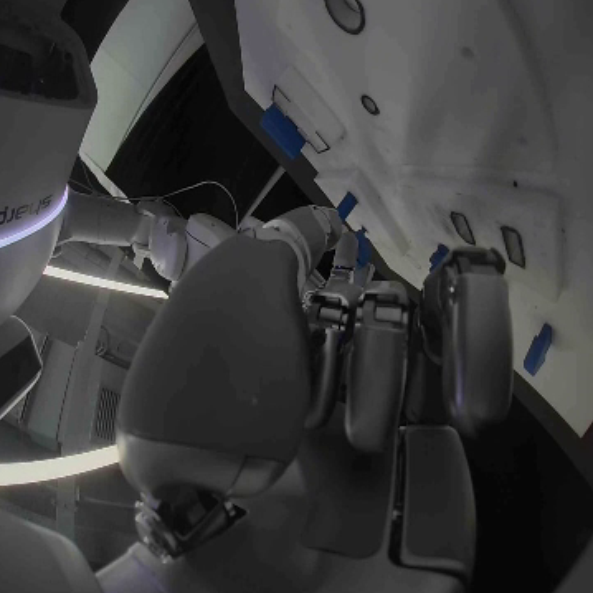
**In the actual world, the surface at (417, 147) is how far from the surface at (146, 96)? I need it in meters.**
about 1.660 meters

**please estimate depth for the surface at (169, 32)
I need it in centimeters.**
about 77.2 centimeters

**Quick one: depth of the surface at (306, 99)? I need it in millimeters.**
about 157 millimeters

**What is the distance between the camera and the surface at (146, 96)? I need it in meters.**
about 0.991 meters

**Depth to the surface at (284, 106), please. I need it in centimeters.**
about 17.6 centimeters

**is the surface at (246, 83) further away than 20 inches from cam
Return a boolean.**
false

